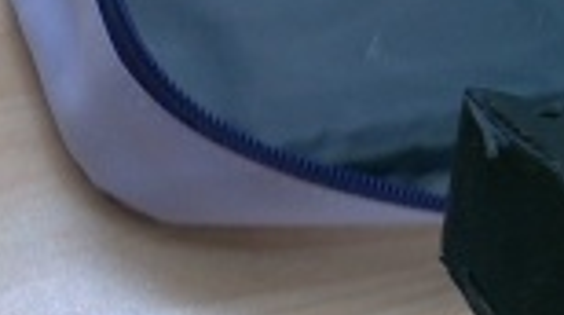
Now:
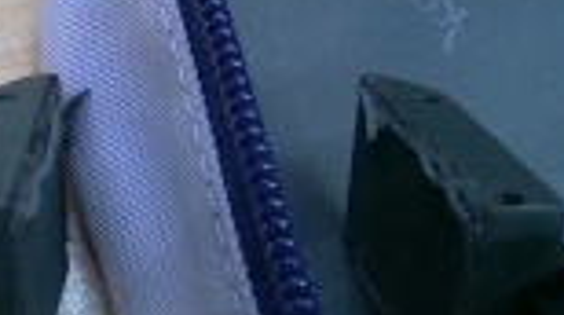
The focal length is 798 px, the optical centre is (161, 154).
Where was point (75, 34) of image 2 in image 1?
out of view
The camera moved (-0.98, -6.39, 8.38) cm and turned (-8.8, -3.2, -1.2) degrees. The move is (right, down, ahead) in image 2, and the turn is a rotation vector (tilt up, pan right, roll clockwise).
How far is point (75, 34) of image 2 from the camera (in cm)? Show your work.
Match in image 1: out of view, so can't triangulate
Depth by eye ~ 9.1 cm
